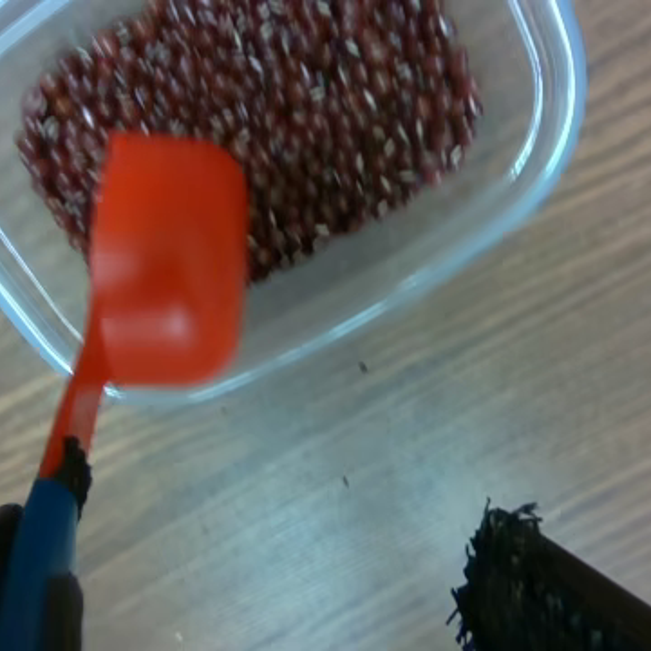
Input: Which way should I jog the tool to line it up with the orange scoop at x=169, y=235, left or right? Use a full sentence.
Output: Relative to the gripper, the orange scoop at x=169, y=235 is on the left.
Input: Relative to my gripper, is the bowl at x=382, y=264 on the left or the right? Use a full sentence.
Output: To grasp the bowl, the jaws have to slide right.
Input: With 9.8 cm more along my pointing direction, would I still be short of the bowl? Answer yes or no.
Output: Yes
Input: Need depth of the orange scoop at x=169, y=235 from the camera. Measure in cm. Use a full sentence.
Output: Looking through the camera, the orange scoop at x=169, y=235 is about 14.2 cm away.
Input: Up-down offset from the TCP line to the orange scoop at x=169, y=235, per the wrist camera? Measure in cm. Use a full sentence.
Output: Looking through the wrist camera, the vertical separation between the gripper's forward line and the orange scoop at x=169, y=235 is 3.1 cm up.
